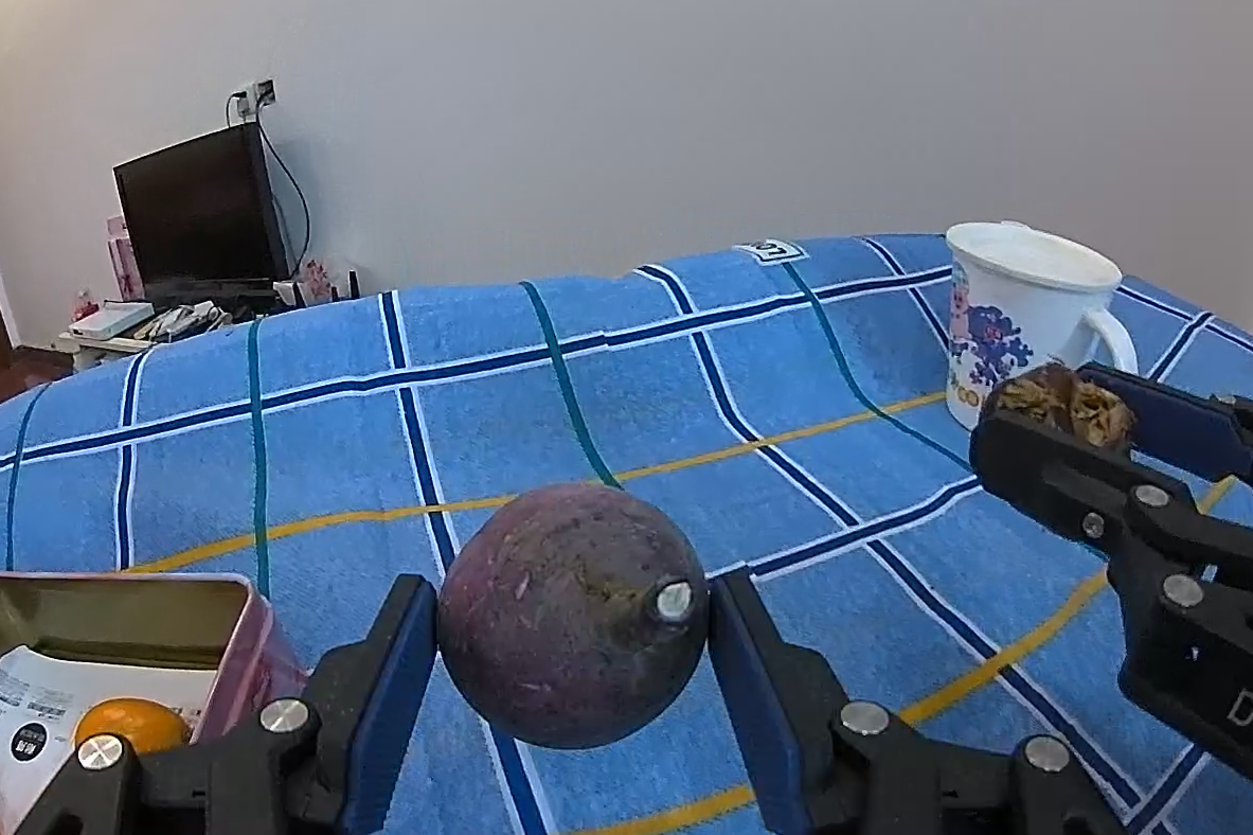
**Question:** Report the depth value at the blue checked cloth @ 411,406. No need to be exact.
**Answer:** 31 centimetres

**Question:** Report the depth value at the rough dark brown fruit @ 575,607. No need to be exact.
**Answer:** 10 centimetres

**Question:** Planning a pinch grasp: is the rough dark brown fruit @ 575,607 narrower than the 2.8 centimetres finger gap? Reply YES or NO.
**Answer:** NO

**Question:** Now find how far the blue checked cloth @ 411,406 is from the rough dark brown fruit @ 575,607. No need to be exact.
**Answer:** 23 centimetres

